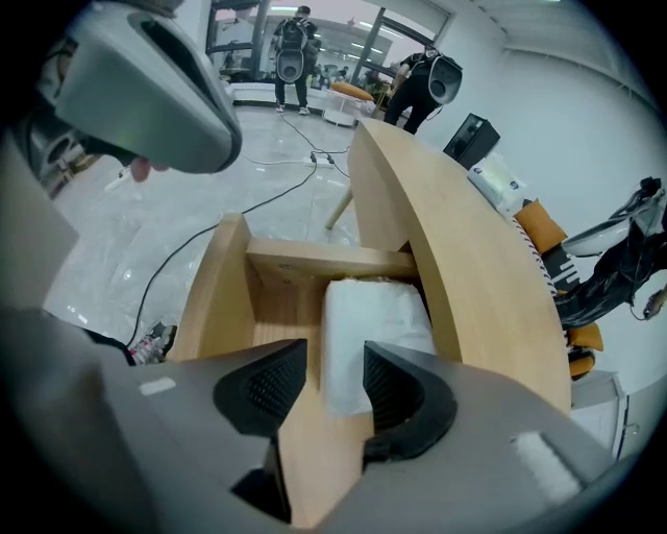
### Guess how far the white soft pack @ (374,312) is from the lens.
11.4 centimetres

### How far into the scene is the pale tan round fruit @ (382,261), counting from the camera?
Not in view

